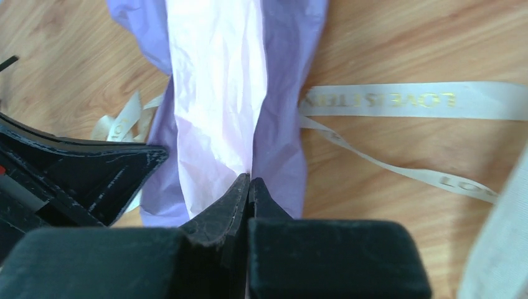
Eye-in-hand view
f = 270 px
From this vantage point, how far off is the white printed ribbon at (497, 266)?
approx. 144 millimeters

